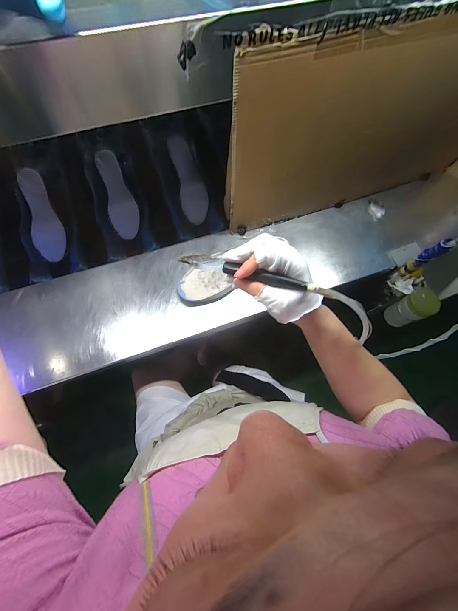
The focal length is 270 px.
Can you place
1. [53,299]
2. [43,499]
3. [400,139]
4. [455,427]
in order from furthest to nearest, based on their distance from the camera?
[455,427], [400,139], [53,299], [43,499]

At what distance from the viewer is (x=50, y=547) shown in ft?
0.520

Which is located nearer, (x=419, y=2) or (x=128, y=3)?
(x=128, y=3)

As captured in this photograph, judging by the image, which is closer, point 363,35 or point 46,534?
point 46,534

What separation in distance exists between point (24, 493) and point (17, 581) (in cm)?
4.6

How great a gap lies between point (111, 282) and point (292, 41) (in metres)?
0.546

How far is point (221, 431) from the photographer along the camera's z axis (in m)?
0.303

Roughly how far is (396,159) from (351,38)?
0.483 m

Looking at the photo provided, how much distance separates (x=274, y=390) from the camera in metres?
0.481

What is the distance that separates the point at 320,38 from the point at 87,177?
691 mm

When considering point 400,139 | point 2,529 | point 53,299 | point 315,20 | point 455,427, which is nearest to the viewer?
point 2,529

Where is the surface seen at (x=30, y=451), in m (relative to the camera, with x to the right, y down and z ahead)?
(-0.139, 0.102, 0.187)

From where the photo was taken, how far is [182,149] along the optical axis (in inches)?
28.05

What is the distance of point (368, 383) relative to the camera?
0.364 metres

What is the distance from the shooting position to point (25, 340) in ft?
1.935

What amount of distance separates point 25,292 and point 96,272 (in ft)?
0.527

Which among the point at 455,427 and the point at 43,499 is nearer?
the point at 43,499

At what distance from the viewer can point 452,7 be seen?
1.208 ft

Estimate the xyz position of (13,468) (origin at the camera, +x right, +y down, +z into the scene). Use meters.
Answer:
(-0.140, 0.106, 0.173)

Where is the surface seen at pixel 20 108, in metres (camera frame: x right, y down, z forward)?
(-0.525, -0.496, 0.670)

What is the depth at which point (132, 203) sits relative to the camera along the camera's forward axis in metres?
0.715

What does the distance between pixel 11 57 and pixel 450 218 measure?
1214mm

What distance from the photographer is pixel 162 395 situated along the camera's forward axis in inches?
27.24
